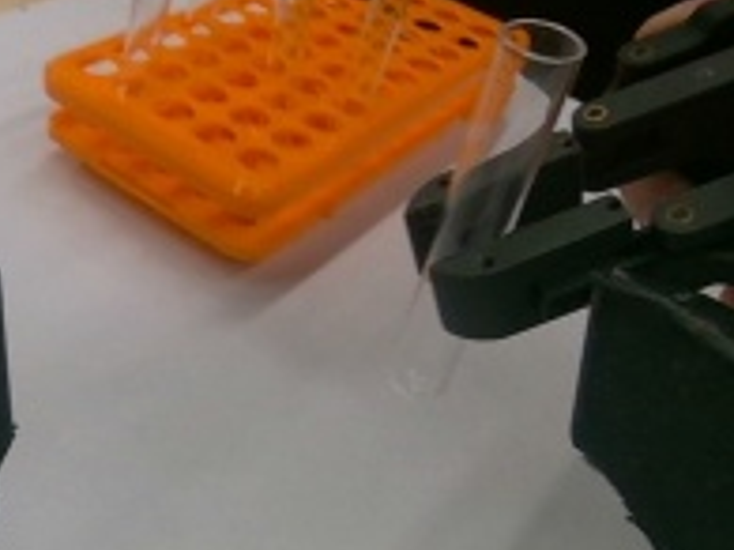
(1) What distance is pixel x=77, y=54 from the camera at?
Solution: About 0.339 meters
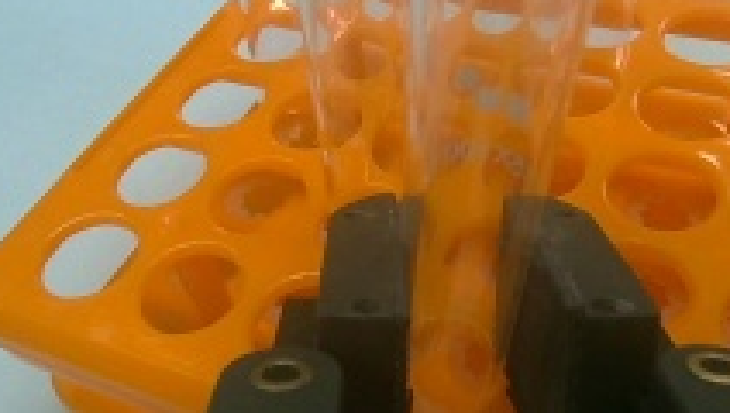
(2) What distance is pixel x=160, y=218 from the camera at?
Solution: About 0.139 meters
